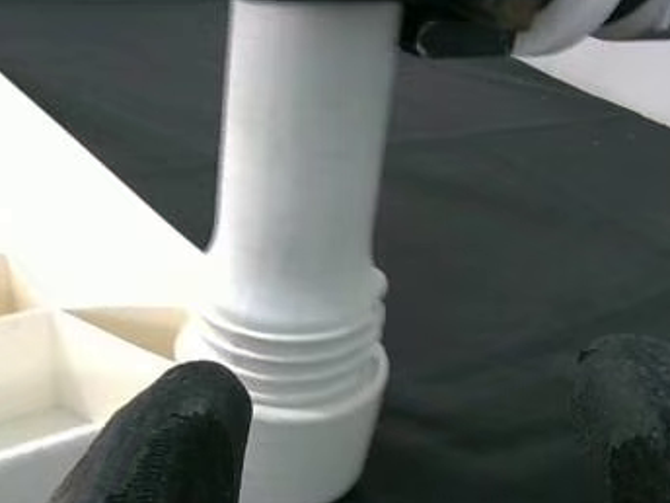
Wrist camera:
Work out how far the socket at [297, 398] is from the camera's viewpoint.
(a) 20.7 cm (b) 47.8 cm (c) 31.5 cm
(a)
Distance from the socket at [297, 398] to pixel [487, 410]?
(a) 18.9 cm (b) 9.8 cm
(b)
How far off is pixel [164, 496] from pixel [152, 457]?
0.5 cm
